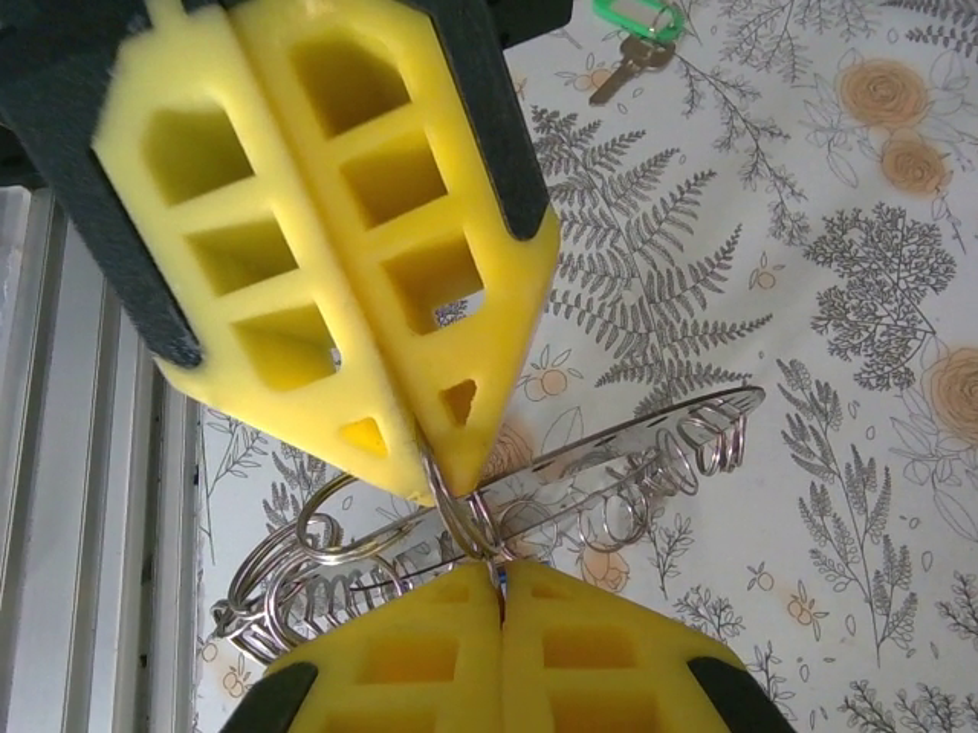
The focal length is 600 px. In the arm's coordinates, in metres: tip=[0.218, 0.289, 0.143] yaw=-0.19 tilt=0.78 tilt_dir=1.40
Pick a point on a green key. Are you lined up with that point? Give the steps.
Green key: at (657, 22)
Spot straight below the gripper: (508, 586)
Offset right in the picture ≈ 0.083 m
Offset up in the picture ≈ 0.263 m
Picture right, in the arm's axes = (cos(yaw), sin(yaw)) = (cos(-0.19), sin(-0.19)) = (0.982, -0.189)
Picture up, in the arm's axes = (-sin(yaw), cos(yaw)) = (0.189, 0.982)
Move = offset right · picture right + offset up · picture up = 0.083 · (0.982, -0.189) + 0.263 · (0.189, 0.982) = (0.131, 0.243) m
Goal = tip + move = (0.218, 0.289) + (0.131, 0.243) = (0.349, 0.532) m
Length of the move = √(0.131² + 0.243²) = 0.276 m
Lined up (within 0.02 m)? 0.276 ≥ 0.02, so no
